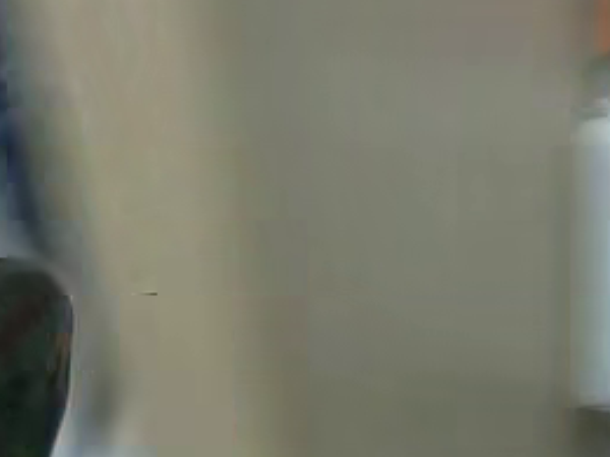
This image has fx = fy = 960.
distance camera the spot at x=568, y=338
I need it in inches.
17.7

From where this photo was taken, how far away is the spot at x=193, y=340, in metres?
0.217

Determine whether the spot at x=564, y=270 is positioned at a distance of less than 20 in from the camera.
Yep.

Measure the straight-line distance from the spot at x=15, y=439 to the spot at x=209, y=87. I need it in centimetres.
11.7

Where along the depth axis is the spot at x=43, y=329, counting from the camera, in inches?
3.6

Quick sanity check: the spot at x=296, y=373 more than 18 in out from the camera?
Nope.

